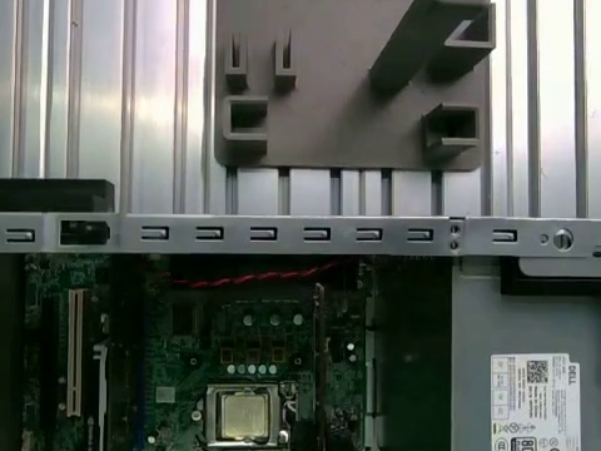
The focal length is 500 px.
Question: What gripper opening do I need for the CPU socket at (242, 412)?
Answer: About 5.2 cm

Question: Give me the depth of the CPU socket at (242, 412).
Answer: About 35.1 cm

